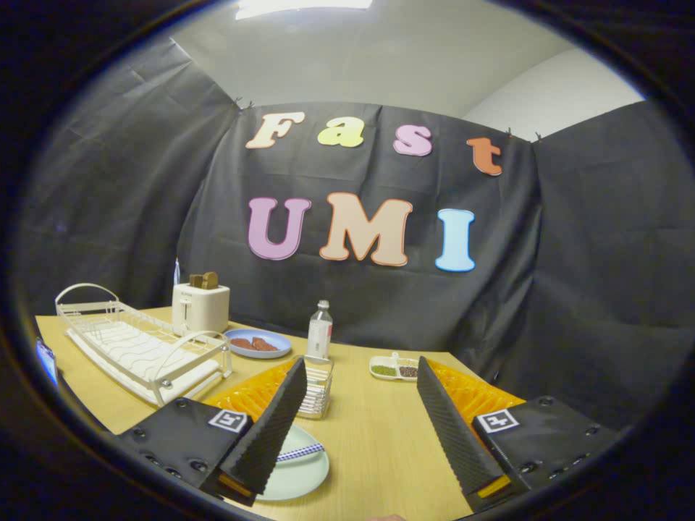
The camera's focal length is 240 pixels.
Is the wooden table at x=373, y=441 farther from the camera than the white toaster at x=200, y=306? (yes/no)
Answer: no
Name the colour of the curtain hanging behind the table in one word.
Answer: Black
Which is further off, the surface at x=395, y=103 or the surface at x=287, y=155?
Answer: The surface at x=395, y=103.
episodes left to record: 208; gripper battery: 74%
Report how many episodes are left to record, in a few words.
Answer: 208 episodes
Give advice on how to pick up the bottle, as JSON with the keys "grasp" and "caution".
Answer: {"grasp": "close the jaws around the sides of the body", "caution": "keep it upright and don't squeeze too hard"}
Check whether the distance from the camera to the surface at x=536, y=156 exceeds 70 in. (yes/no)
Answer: no
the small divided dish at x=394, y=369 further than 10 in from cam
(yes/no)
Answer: yes
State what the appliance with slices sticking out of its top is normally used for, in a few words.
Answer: Toasting bread
